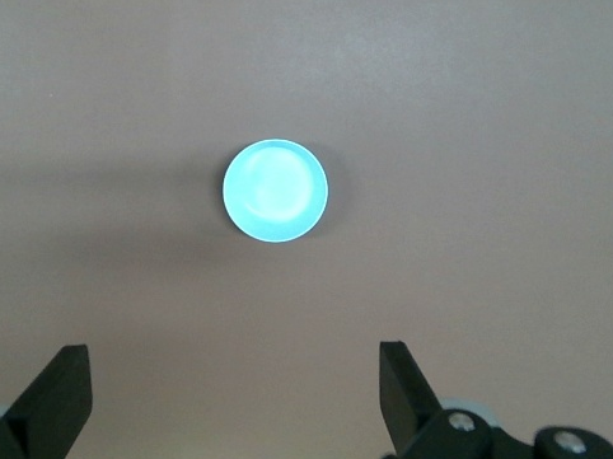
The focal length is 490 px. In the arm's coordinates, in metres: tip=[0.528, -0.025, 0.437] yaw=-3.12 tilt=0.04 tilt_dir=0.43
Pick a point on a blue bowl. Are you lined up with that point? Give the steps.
Blue bowl: pixel (275, 192)
Going straight down, the gripper lands at: (267, 174)
Error right in the image ≈ 0.010 m
Error up in the image ≈ -0.022 m
Image right, in the arm's axes = (cos(yaw), sin(yaw)) = (cos(-3.12), sin(-3.12)) = (-1.000, -0.022)
Image up, in the arm's axes = (-sin(yaw), cos(yaw)) = (0.022, -1.000)
Move = error right × image right + error up × image up = 0.010 × (-1.000, -0.022) + (-0.022) × (0.022, -1.000) = (-0.010, 0.022) m
New position = tip + move = (0.528, -0.025) + (-0.010, 0.022) = (0.518, -0.003) m
Distance to move = √((-0.010)² + 0.022²) = 0.024 m
Lined up (within 0.02 m)? 0.024 ≥ 0.02, so no
